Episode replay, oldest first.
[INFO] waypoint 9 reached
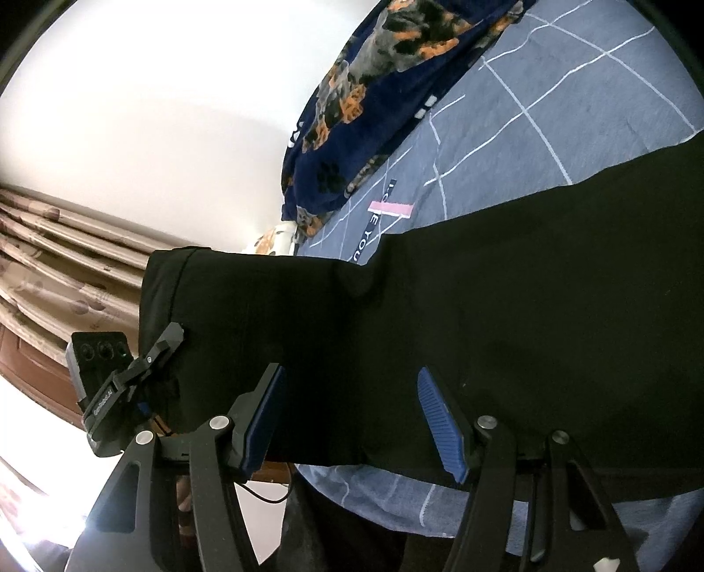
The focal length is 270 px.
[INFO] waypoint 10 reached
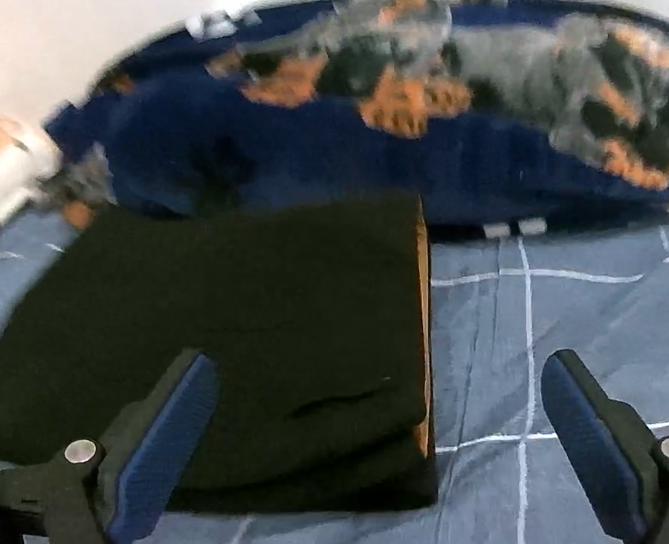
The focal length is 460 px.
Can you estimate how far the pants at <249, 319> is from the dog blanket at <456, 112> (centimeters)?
19.3 centimetres

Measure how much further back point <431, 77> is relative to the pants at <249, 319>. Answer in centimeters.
5.5 centimetres

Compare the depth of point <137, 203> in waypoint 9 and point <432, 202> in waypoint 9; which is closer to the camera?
point <432, 202> in waypoint 9

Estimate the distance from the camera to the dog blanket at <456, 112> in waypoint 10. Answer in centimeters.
29.3 centimetres

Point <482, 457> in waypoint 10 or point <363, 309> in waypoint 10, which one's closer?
point <482, 457> in waypoint 10

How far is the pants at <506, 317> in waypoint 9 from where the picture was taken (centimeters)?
14.7 centimetres

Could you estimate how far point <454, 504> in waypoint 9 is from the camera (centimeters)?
12.3 centimetres

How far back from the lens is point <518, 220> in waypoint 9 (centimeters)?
15.1 centimetres

